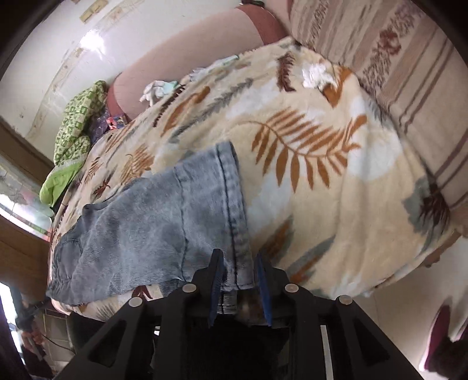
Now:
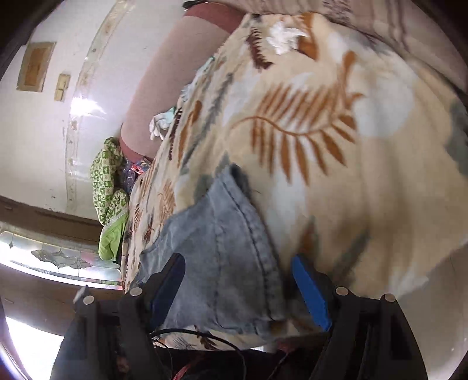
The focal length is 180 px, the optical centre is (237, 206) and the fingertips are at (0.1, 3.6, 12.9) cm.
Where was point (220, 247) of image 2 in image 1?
[193, 216]
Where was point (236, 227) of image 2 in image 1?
[216, 200]
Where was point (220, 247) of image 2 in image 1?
[192, 215]
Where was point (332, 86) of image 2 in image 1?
[338, 131]
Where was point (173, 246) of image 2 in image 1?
[135, 206]
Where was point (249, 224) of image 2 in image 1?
[231, 201]
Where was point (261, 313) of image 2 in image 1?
[227, 280]
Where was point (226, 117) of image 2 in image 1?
[234, 113]
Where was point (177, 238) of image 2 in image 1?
[142, 198]
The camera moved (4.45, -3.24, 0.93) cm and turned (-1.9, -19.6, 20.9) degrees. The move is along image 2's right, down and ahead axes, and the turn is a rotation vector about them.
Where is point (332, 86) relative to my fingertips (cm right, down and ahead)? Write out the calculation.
In image 1: (338, 131)
Lens distortion: too large to triangulate
Depth ≈ 11.7 cm
Right of the camera ≈ 8.5 cm
Down from the camera ≈ -10.7 cm
Offset = (right, down, depth) - fingertips = (8.5, -10.7, 11.7) - (0.1, 3.6, 12.9) = (8.4, -14.3, -1.2) cm
Between the fingers? no
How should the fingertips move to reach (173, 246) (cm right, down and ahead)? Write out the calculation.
In image 1: (135, 206)
Lens distortion: too large to triangulate
Depth ≈ 26.1 cm
Right of the camera ≈ -9.8 cm
Down from the camera ≈ 6.2 cm
Offset = (right, down, depth) - fingertips = (-9.8, 6.2, 26.1) - (0.1, 3.6, 12.9) = (-9.9, 2.6, 13.2) cm
Between the fingers? no
